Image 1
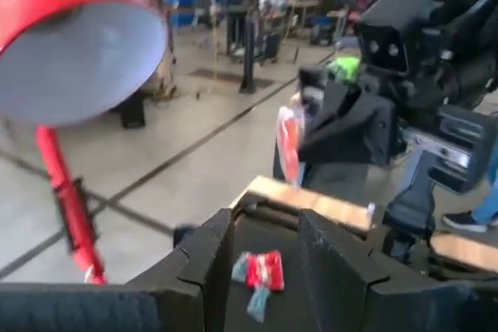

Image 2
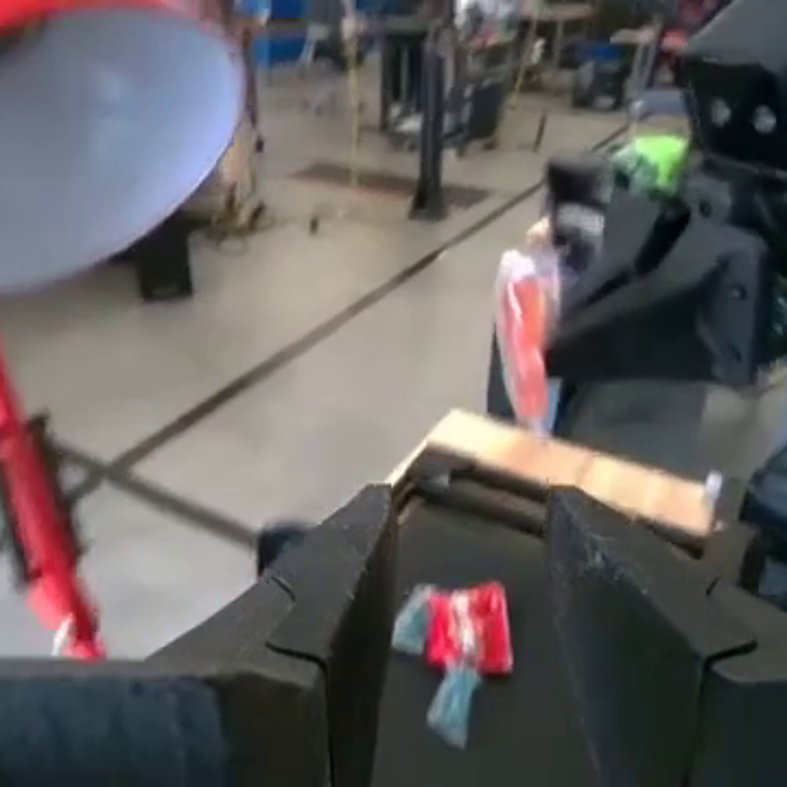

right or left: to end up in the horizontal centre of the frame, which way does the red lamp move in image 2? Right.
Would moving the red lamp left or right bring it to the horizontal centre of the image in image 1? Right.
